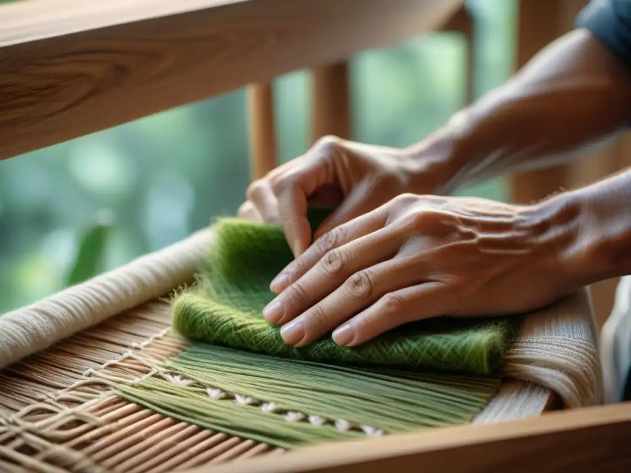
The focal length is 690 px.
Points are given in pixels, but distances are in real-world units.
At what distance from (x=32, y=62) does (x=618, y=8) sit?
2.19ft

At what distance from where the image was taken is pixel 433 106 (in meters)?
1.84

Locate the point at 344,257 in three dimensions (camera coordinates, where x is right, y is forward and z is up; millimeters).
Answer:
(25, 590, -18)

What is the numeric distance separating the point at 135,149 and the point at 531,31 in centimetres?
92

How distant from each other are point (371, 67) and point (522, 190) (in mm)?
656

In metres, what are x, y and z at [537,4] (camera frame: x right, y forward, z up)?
(0.41, 1.28, 0.43)

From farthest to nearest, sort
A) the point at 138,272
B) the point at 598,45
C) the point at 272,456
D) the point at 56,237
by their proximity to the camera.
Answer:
the point at 56,237
the point at 598,45
the point at 138,272
the point at 272,456

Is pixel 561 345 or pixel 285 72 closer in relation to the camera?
pixel 561 345

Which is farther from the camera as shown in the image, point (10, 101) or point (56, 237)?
point (56, 237)

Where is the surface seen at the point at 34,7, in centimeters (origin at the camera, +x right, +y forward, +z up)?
(-30, 74, 24)

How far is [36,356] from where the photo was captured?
1.98ft

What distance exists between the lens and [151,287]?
0.70 meters

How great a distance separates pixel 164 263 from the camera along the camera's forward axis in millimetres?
722

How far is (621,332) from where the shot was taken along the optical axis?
0.80m

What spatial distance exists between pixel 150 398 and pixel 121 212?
47.8 inches

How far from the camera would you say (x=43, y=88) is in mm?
603

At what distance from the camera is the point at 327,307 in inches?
22.4

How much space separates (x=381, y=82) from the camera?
6.05 feet

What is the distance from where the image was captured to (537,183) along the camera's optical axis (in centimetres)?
136

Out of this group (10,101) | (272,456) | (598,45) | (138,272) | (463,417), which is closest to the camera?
(272,456)

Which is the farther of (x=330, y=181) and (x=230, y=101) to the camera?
(x=230, y=101)

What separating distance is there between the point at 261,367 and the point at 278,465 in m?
0.19

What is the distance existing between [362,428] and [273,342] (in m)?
0.13
